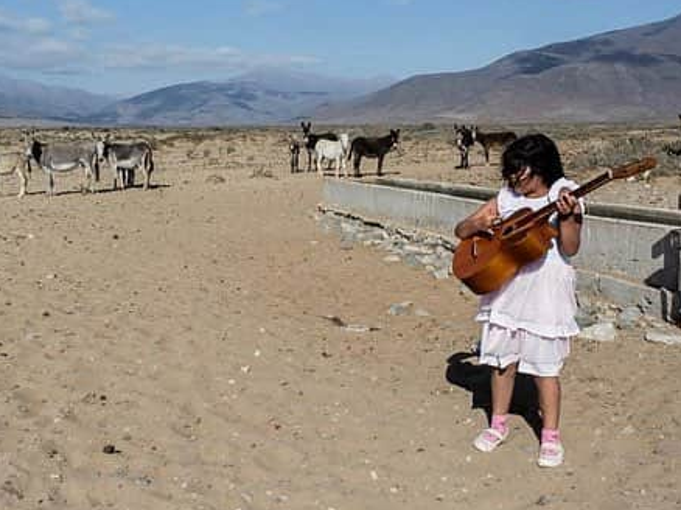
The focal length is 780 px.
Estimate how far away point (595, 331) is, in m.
7.29
